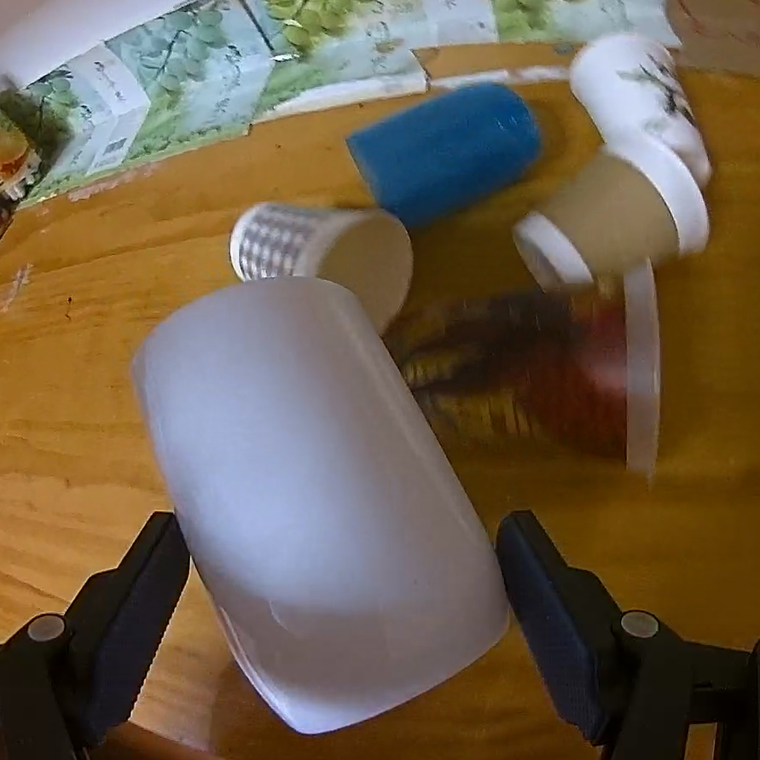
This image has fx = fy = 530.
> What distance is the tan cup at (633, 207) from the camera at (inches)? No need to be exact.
8
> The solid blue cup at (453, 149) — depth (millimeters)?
257
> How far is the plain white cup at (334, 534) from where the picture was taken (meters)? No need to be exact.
0.09
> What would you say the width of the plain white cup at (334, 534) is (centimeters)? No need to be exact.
5
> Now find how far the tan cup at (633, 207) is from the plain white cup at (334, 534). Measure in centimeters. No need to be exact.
20
